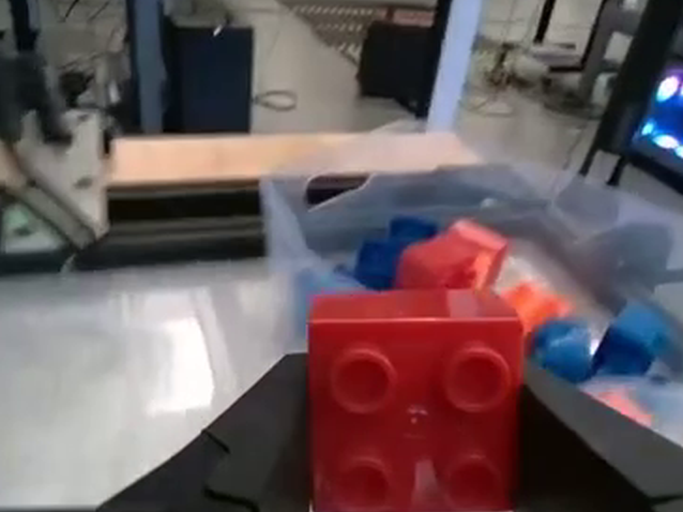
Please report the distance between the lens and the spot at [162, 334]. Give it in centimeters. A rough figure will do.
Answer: 30
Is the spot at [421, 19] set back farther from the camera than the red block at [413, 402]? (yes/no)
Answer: Yes
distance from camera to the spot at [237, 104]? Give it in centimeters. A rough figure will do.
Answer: 200
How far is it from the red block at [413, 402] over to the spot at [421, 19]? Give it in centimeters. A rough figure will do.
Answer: 318
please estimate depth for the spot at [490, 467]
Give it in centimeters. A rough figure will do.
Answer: 9
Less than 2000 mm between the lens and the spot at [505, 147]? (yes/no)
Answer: No
